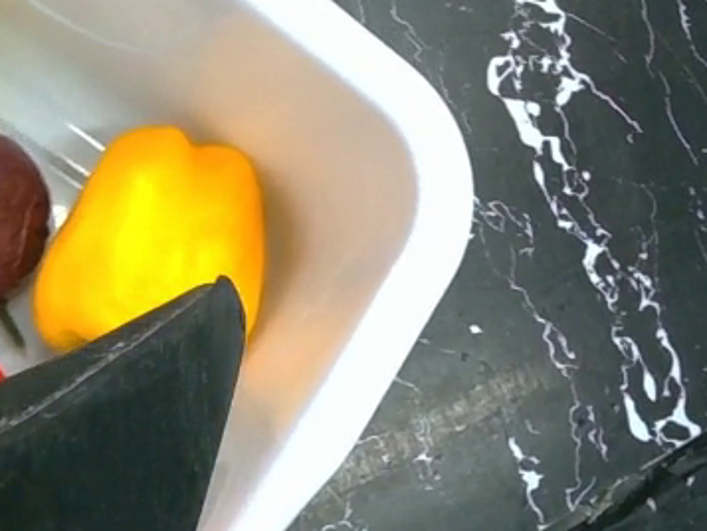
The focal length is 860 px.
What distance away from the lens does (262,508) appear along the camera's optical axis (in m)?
0.217

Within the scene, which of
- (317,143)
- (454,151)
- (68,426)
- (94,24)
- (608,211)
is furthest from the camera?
(608,211)

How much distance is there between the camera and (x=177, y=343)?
0.417 feet

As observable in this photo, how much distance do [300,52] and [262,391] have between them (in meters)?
0.108

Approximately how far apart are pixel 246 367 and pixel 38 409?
210 mm

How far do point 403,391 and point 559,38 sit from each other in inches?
7.54

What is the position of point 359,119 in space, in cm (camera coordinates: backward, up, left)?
(-24.4, 4.1, -0.2)

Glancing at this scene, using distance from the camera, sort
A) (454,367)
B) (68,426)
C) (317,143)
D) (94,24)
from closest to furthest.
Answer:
(68,426), (317,143), (94,24), (454,367)

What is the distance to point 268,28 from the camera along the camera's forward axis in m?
0.231

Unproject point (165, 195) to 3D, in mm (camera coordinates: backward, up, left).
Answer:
(-297, 24, 61)

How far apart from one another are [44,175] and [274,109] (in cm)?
10.9

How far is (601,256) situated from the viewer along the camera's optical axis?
0.415 metres

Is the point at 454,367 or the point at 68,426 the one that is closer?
the point at 68,426

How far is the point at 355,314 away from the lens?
0.238m

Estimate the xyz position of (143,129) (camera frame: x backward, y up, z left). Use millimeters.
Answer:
(-311, 48, 71)

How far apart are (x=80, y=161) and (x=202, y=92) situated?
0.070 metres

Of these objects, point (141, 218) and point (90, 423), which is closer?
point (90, 423)

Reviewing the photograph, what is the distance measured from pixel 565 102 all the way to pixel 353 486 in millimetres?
208

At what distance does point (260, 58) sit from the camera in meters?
0.252

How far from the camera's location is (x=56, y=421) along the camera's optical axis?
0.318 feet

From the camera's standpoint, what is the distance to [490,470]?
1.279 feet

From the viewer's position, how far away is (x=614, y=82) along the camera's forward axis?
42.6 cm
